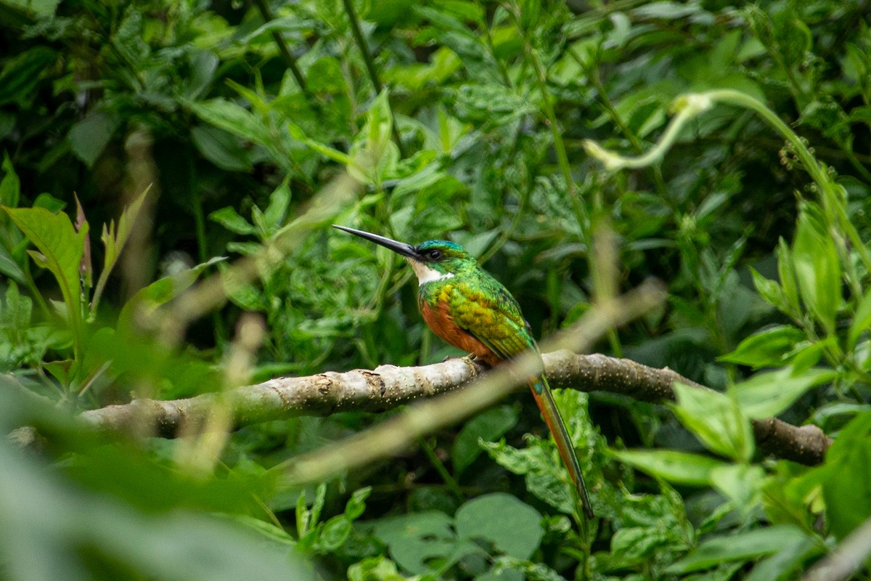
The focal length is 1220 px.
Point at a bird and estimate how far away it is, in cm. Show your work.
Location: (479, 323)
Edges: (345, 226), (594, 516)
Size in pixels = √((594 - 345)² + (516 - 226)²) = 382 px
Actual size ≈ 20.5 cm
Depth = focal length · actual size / size in pixels = 1220 · 20.5 / 382 = 65.5 cm
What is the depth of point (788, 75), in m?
0.664
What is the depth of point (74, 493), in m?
0.274
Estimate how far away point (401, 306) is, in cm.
72.4
